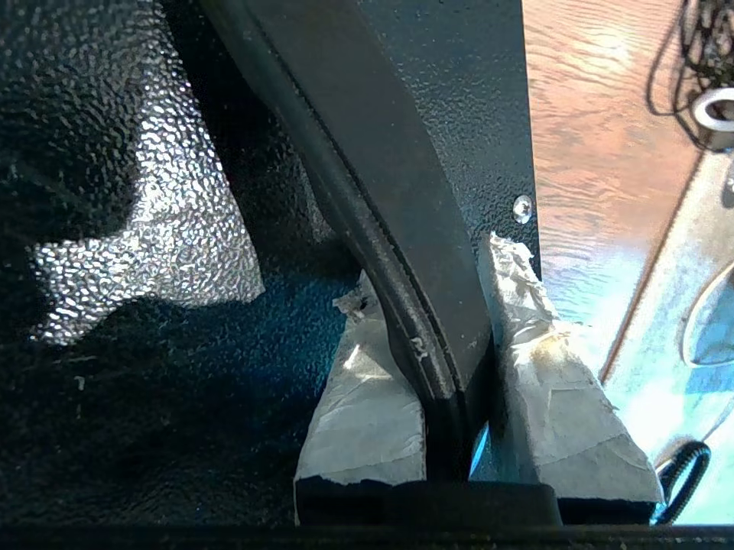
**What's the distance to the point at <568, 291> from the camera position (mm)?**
626

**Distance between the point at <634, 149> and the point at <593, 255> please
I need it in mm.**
141

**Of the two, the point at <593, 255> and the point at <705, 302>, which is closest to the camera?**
point at <593, 255>

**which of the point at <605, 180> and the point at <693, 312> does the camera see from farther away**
point at <693, 312>

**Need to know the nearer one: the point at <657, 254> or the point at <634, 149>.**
point at <634, 149>

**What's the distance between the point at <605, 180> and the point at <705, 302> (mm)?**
367

